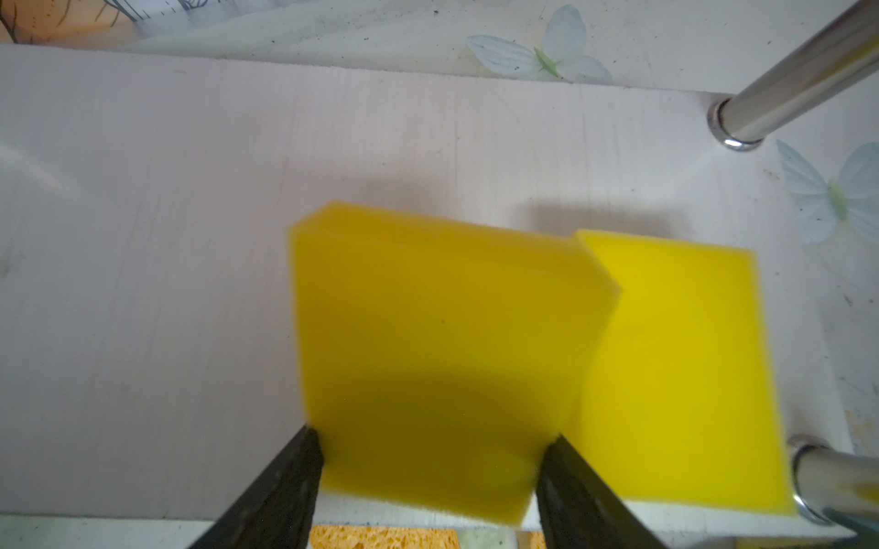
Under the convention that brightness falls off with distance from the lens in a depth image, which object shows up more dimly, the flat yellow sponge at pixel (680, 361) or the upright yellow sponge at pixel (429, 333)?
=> the flat yellow sponge
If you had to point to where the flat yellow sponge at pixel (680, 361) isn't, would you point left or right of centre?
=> left
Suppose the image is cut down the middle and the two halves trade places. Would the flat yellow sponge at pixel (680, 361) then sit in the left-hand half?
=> yes
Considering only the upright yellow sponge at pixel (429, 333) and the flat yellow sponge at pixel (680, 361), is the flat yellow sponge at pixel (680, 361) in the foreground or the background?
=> the background
